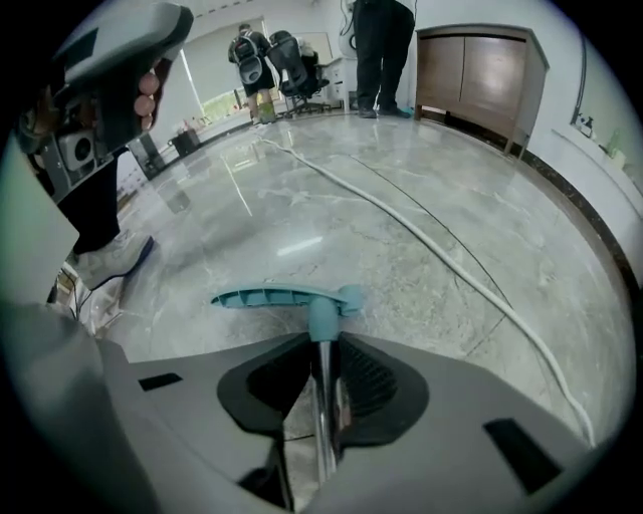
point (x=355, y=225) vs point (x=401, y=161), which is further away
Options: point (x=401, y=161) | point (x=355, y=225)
point (x=401, y=161)
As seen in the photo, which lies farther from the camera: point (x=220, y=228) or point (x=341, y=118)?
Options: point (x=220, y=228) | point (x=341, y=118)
point (x=341, y=118)
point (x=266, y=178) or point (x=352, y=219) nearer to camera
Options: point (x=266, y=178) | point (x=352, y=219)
point (x=352, y=219)
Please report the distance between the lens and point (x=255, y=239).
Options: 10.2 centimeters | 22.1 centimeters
22.1 centimeters
